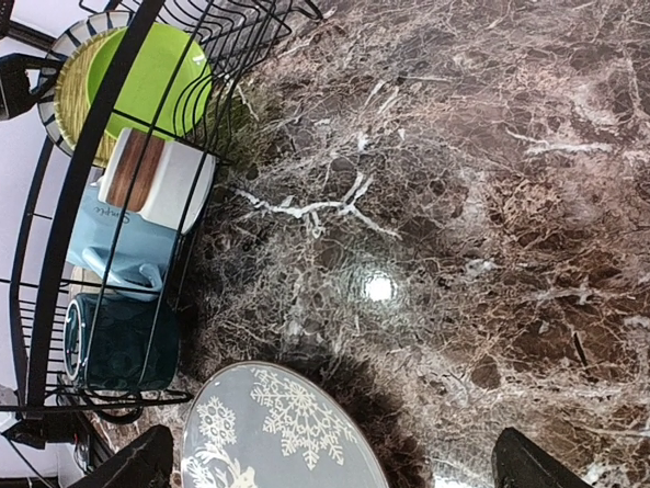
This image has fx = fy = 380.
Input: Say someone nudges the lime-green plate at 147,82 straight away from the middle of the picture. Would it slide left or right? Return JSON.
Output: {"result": "left"}
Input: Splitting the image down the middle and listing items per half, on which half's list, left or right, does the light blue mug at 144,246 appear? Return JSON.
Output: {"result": "left"}
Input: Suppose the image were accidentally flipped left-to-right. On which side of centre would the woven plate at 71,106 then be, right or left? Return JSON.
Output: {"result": "right"}
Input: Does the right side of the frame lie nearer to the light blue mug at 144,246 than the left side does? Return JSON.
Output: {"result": "no"}
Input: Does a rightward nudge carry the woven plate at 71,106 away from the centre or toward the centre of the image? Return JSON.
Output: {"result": "toward the centre"}
